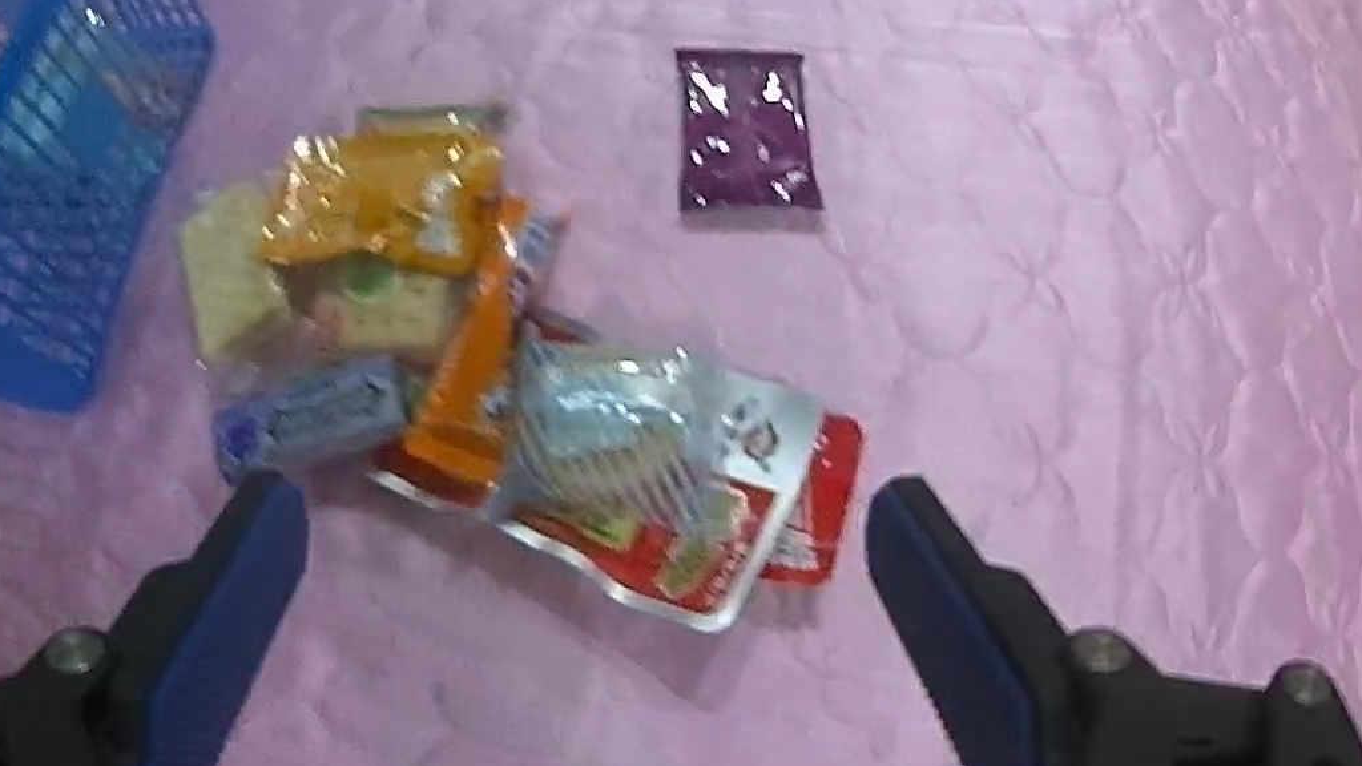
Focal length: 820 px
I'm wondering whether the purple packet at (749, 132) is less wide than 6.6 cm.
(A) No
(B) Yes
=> B
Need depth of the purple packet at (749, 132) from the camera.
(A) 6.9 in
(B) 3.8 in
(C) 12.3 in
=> C
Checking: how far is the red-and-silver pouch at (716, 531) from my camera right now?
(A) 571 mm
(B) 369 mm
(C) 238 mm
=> C
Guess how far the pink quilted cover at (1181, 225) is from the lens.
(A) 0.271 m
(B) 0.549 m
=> A
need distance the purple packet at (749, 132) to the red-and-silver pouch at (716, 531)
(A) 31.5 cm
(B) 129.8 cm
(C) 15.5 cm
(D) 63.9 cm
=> C
